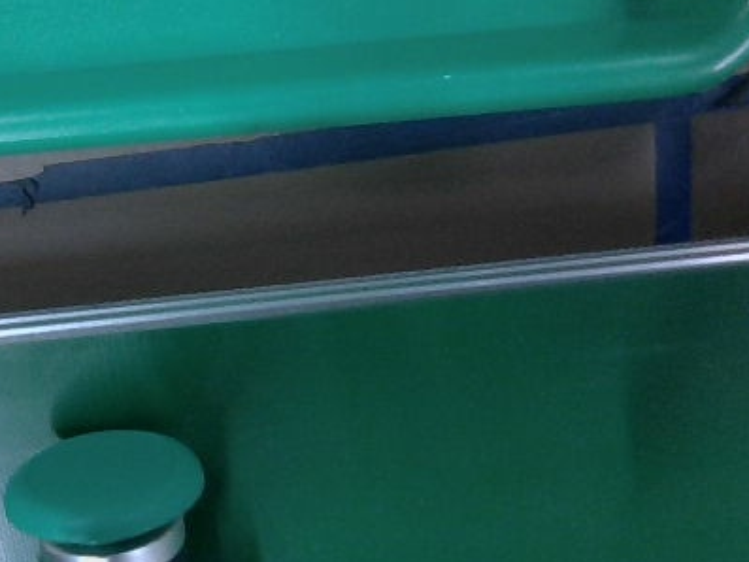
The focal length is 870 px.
The real-world width of the green-capped button is close to 4.0 centimetres.
In camera coordinates, the green-capped button has a depth of 17.5 centimetres.
